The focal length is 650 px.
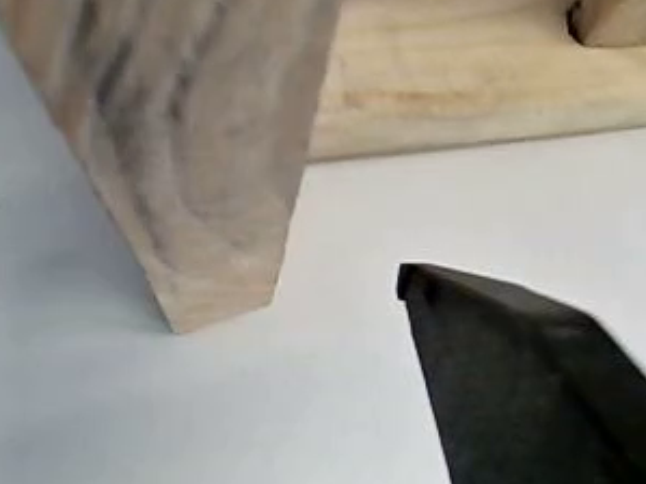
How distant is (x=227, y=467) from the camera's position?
0.140 meters

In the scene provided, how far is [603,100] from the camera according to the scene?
18.2cm

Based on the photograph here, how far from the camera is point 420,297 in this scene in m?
0.101

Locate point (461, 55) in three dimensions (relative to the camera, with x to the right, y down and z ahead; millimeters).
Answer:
(35, -49, 176)

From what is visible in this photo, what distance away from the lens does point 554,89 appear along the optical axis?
178 mm

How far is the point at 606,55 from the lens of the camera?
7.29 inches

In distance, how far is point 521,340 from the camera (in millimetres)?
76

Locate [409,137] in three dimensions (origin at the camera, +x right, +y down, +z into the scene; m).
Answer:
(0.022, -0.027, 0.174)

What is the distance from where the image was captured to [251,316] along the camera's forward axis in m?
0.150

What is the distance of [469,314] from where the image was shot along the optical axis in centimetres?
8.7

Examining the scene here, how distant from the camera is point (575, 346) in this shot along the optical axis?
0.238ft
